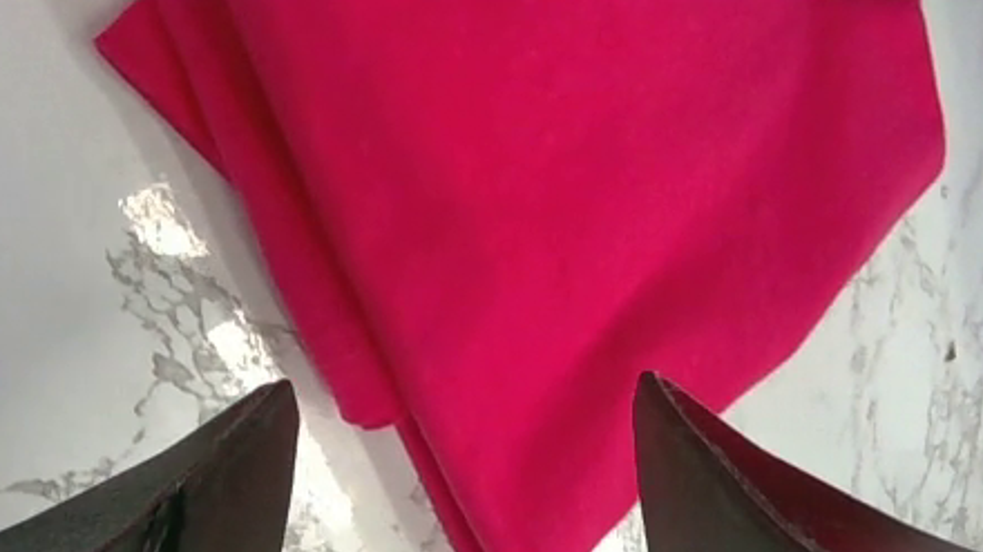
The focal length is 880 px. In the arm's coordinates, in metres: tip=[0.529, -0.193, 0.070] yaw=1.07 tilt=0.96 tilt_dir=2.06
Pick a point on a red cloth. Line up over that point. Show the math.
Red cloth: at (481, 14)
Where the gripper would land: (335, 361)
Error right in the image: about 0.030 m
Error up in the image: about 0.071 m
Image right, in the arm's axes = (cos(yaw), sin(yaw)) = (cos(1.07), sin(1.07)) = (0.480, 0.877)
Image up, in the arm's axes = (-sin(yaw), cos(yaw)) = (-0.877, 0.480)
Move = error right * image right + error up * image up = 0.030 * (0.480, 0.877) + 0.071 * (-0.877, 0.480) = (-0.048, 0.060) m
New position = tip + move = (0.529, -0.193) + (-0.048, 0.060) = (0.481, -0.133) m
Distance to move = sqrt((-0.048)^2 + 0.060^2) = 0.077 m
Lined up already (within 0.02 m)? 0.077 >= 0.02, so no
